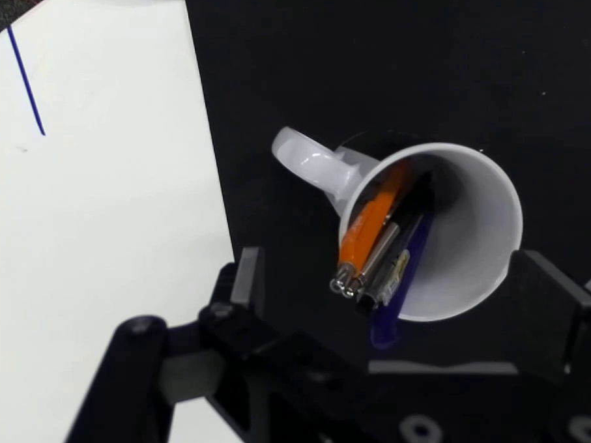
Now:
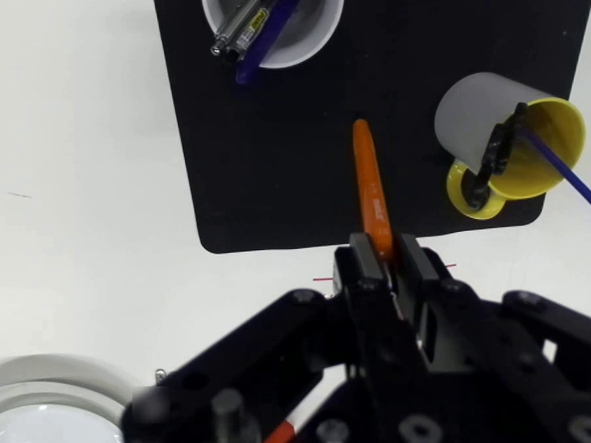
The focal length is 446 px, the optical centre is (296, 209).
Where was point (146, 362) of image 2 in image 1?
out of view
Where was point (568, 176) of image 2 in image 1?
out of view
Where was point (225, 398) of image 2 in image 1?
on the gripper
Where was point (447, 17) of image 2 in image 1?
[571, 210]
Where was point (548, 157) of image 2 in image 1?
out of view
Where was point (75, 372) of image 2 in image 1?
out of view
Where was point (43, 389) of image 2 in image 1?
out of view
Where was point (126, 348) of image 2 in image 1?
out of view
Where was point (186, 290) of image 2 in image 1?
out of view
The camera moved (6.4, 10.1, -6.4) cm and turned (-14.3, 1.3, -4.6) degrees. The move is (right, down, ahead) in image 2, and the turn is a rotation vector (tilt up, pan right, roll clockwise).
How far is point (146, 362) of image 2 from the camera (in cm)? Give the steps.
In image 1: out of view, so can't triangulate
Depth by eye ≈ 54.9 cm
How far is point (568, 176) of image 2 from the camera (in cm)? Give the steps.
In image 1: out of view, so can't triangulate
Depth by eye ≈ 34.7 cm
